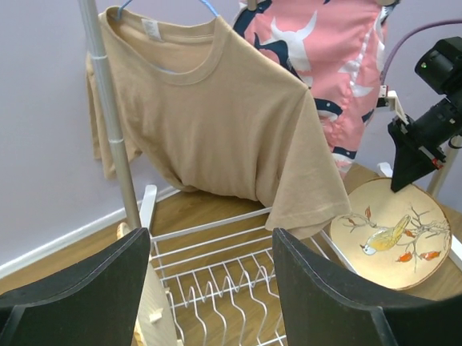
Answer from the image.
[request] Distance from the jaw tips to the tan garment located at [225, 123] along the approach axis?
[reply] 32.9 centimeters
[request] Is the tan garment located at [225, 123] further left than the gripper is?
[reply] no
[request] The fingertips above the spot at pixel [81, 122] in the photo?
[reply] no
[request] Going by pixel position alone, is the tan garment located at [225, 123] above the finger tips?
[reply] yes
